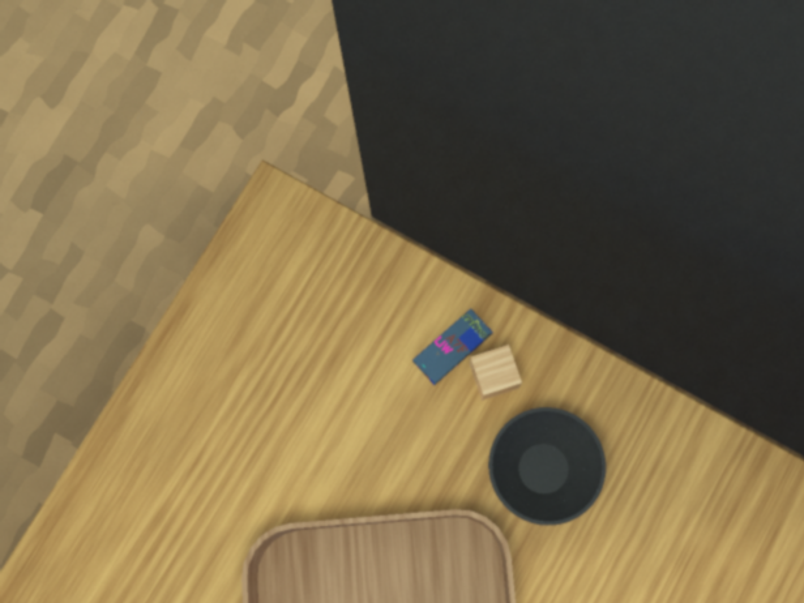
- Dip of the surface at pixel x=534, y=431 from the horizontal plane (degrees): 49°
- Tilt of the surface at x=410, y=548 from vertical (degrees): 90°
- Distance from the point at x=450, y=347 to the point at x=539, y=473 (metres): 0.13 meters
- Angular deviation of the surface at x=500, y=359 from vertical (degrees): 90°
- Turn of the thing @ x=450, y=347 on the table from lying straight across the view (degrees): 42°
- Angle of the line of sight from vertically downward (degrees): 13°
